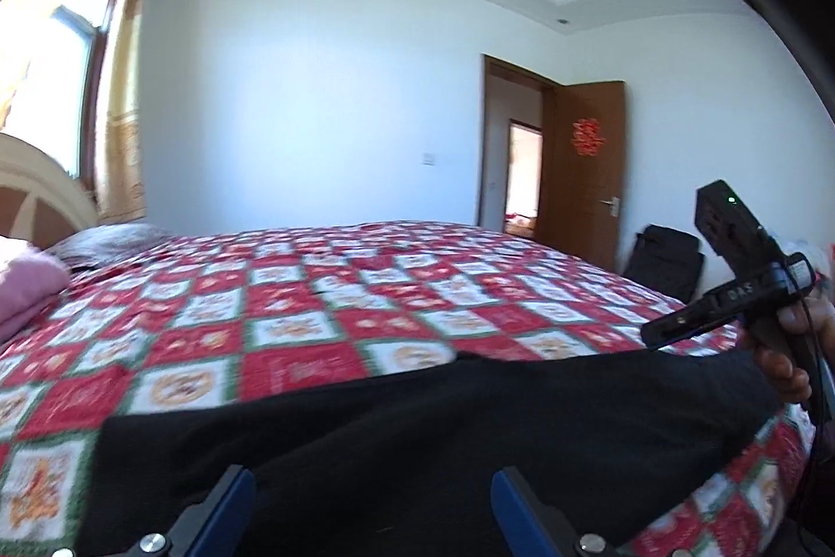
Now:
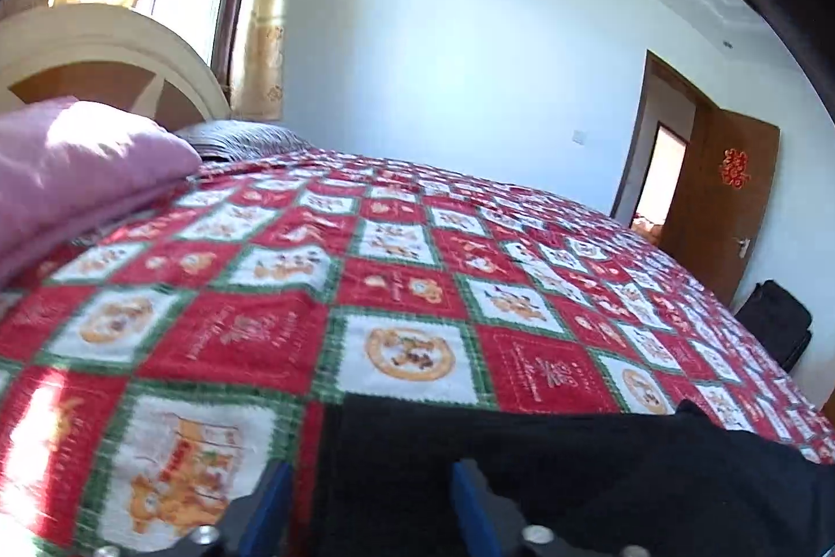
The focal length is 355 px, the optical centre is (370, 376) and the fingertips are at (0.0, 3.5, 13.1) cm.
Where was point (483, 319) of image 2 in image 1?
[253, 348]
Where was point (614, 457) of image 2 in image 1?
[305, 413]
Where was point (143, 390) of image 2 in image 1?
[18, 448]
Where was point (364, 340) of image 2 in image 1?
[153, 386]
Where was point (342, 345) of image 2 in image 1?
[137, 392]
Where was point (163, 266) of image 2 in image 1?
[35, 368]
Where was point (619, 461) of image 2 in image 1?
[319, 414]
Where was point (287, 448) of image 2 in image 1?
[89, 459]
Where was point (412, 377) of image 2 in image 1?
[177, 402]
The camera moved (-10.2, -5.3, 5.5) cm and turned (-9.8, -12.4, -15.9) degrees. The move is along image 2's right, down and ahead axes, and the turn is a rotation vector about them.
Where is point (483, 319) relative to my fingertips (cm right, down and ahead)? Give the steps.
Match in image 1: (253, 348)
Lens distortion: too large to triangulate
Depth ~ 24.8 cm
Right of the camera ~ 8.2 cm
Down from the camera ~ -4.2 cm
Offset = (right, down, depth) - fingertips = (8.2, -4.2, 24.8) - (0.0, 3.5, 13.1) = (8.2, -7.7, 11.7) cm
Is that point where the fingertips would close? no
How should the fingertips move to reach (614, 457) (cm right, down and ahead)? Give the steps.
Match in image 1: (305, 413)
Lens distortion: too large to triangulate
Depth ~ 13.7 cm
Right of the camera ~ 11.7 cm
Down from the camera ~ 3.9 cm
Offset = (right, down, depth) - fingertips = (11.7, 3.9, 13.7) - (0.0, 3.5, 13.1) = (11.7, 0.4, 0.6) cm
Is that point where the fingertips would close? no
